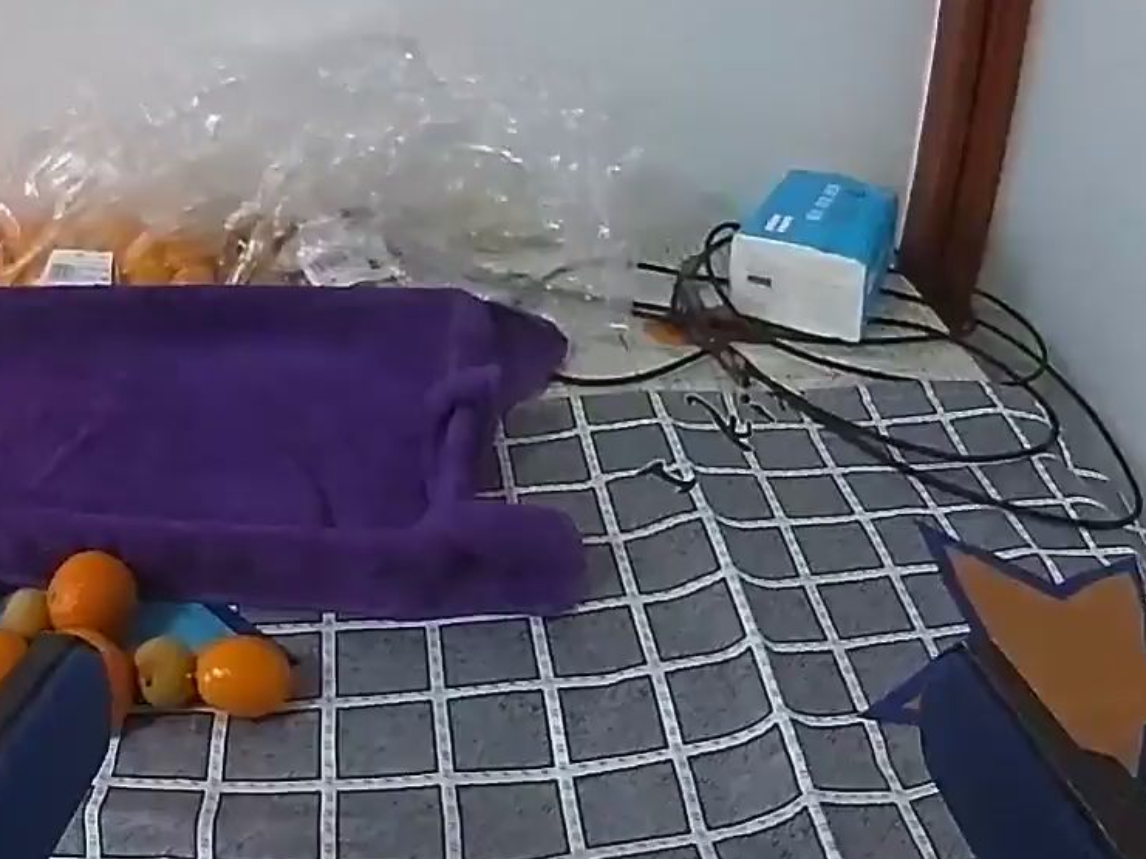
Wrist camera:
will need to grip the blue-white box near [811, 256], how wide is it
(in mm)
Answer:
94
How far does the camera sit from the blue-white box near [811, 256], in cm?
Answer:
55.9
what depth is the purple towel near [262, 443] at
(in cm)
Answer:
47.2
